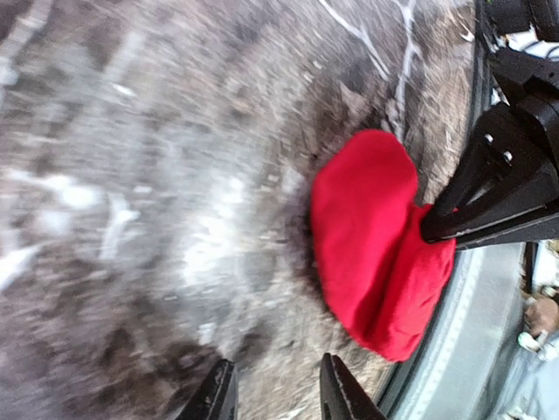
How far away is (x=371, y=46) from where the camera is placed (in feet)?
0.444

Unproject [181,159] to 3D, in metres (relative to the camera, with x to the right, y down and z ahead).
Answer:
(-0.027, -0.015, 0.085)

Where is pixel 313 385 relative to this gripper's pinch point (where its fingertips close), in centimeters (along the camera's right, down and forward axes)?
(1.7, 3.1, 3.5)

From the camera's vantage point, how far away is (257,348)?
105 millimetres

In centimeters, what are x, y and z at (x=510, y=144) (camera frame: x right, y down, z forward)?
(11.4, -3.2, 11.0)

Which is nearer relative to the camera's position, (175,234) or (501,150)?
(175,234)

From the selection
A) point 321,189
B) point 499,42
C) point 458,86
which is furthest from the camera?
point 499,42

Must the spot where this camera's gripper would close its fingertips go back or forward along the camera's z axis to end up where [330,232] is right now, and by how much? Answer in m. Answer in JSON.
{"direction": "forward", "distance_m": 0.021}

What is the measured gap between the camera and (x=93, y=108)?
0.068 metres

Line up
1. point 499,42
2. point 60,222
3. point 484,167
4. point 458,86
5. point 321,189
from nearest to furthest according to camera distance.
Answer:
point 60,222
point 321,189
point 484,167
point 458,86
point 499,42

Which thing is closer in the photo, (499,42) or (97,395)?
(97,395)

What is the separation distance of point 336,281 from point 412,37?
0.545ft

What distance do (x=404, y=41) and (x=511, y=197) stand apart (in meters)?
0.116

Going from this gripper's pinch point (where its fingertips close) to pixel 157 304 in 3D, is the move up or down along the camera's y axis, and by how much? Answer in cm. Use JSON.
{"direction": "up", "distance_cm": 2.4}

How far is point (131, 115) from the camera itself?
0.075 metres

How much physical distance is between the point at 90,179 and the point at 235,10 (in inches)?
2.94

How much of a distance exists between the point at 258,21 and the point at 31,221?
0.325ft

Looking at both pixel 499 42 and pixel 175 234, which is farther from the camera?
pixel 499 42

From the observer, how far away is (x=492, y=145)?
12.6cm

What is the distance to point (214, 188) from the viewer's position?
0.302 ft

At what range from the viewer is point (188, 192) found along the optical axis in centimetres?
8.7

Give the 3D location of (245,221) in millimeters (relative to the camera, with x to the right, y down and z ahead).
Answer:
(-9, 3, 99)

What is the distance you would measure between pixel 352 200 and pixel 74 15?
11.7cm

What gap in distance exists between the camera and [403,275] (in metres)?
0.126

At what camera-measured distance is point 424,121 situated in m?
0.170

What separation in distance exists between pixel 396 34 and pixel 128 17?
15.1 cm

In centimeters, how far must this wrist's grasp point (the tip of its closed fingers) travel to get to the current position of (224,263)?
3.9
